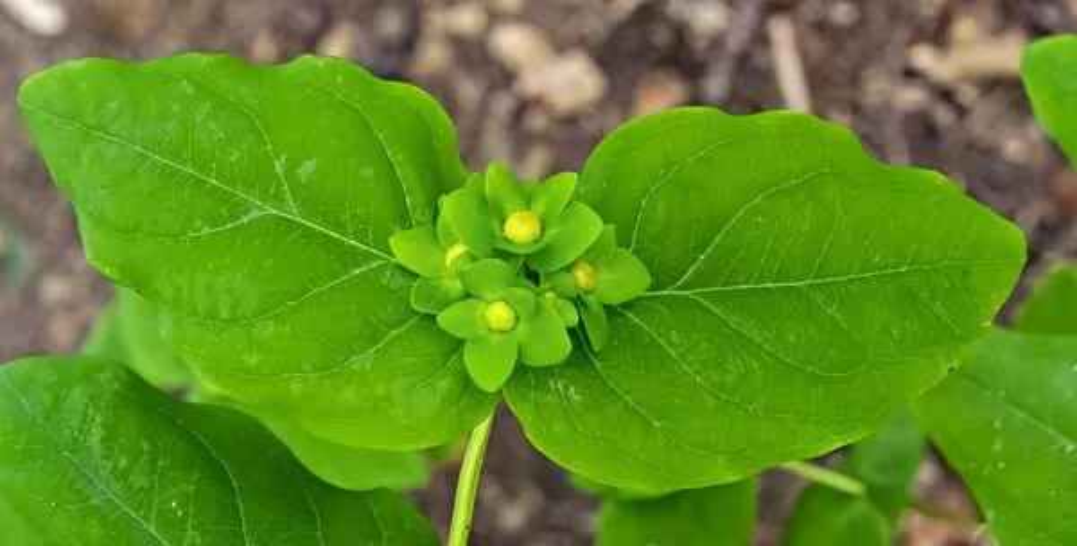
Please give distance of the leaf midrib at pixel <207, 178> from the green stem at pixel <860, 491>. Round it. 5 inches
What's the spatial distance between the small pebble at pixel <566, 83> and the large green leaf at pixel <765, 299>? Round it. 7 inches
What depth would a depth sensor at the camera report for the green stem at pixel <860, 491>? Round it. 14 inches
If you measured straight from the spot at pixel <779, 412> to the spot at pixel <790, 88> with a ruler, what would you get? Round it. 7 inches
how far is the spot at pixel <1045, 433> from the spot at pixel <905, 35> in real life
Round it. 7 inches
Am I right that the small pebble at pixel <566, 83> is closer to the camera than the leaf midrib at pixel <207, 178>, or not? Yes or no? No
Along the viewing direction, how far away is the large green leaf at pixel <765, 299>? Round it. 12 inches
What depth does the camera see the spot at pixel <1045, 433> at? Round it. 12 inches
